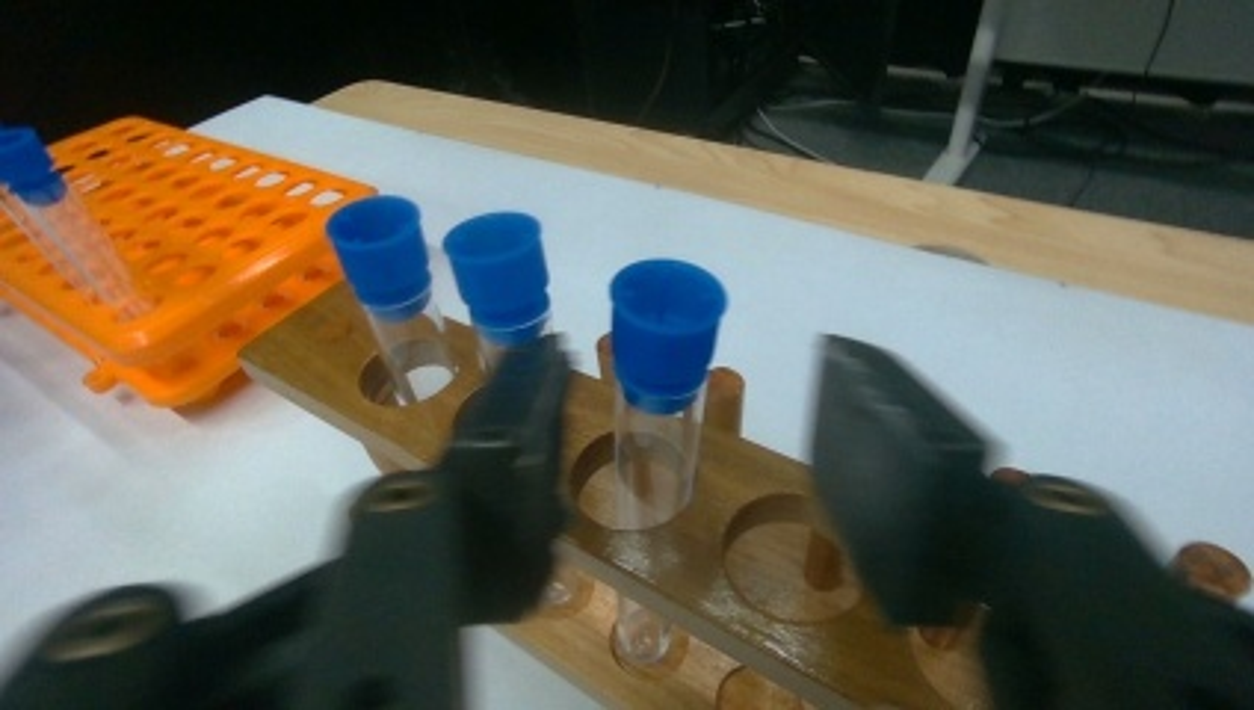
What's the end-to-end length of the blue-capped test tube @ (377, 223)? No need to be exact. About 4 cm.
